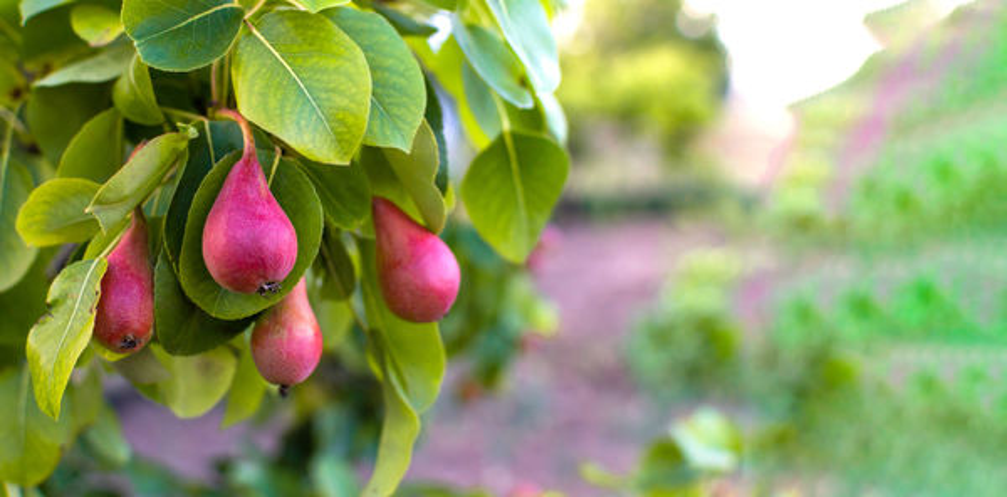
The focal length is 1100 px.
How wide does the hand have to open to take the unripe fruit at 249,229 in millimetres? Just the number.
34

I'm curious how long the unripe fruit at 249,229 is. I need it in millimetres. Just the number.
67

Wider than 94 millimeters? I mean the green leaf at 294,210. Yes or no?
no

